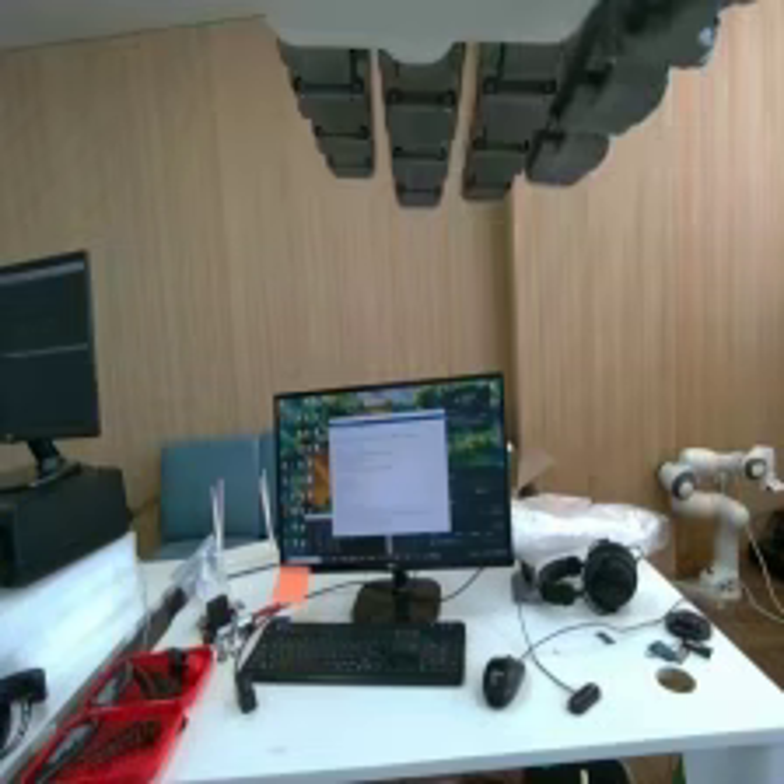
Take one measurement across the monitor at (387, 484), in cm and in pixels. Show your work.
Actual span ~ 54.0 cm
Edges: (278, 491), (505, 477)
Span in the image = sqrt((505 - 278)**2 + (491 - 477)**2) = 227 px
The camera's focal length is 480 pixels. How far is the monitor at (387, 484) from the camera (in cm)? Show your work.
Depth = focal length * actual span / span in the image = 480 * 54.0 / 227 = 114.2 cm
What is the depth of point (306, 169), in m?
2.79
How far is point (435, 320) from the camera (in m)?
2.83
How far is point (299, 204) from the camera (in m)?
2.80
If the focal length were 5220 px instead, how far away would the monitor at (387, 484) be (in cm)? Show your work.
Depth = focal length * actual span / span in the image = 5220 * 54.0 / 227 = 1241.8 cm
